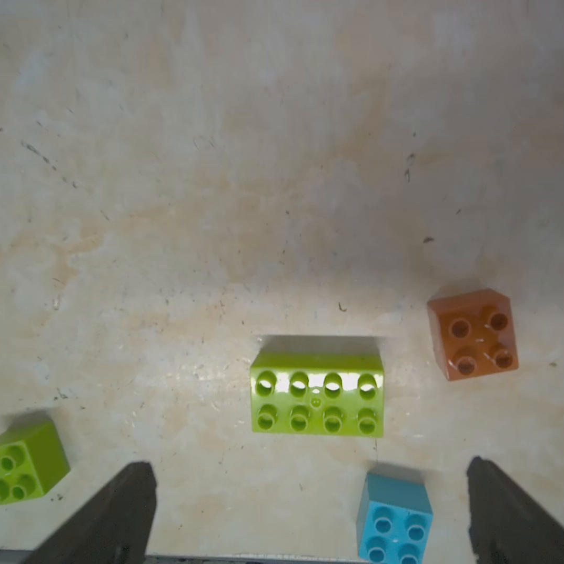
gripper advance to level with the brown square seen at (471, 319): 6.8 cm
the blue brick seen at (394, 514) L/R of the jaws: right
the lime oblong brick seen at (316, 394) sideways correction: right: 0.1 cm
depth of the lime oblong brick seen at (316, 394): 16.9 cm
side shift to align with the brown square seen at (471, 319): right: 6.9 cm
wrist frame vert delta from the gripper axis to the blue brick seen at (394, 514): down: 9.0 cm
